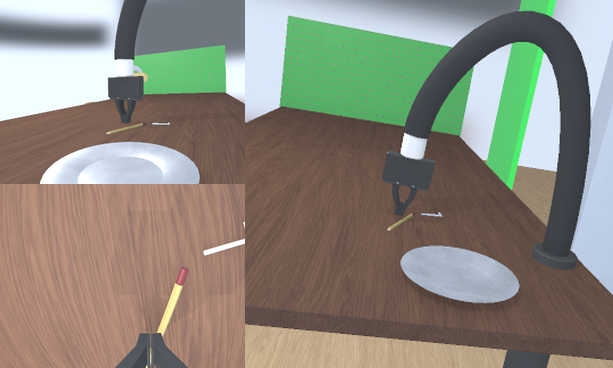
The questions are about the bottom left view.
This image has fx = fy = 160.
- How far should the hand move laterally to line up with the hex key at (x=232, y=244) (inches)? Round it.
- That's 3 in right.
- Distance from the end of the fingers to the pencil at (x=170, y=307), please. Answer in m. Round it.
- I estimate 0.04 m.
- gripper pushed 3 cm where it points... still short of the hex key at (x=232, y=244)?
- No
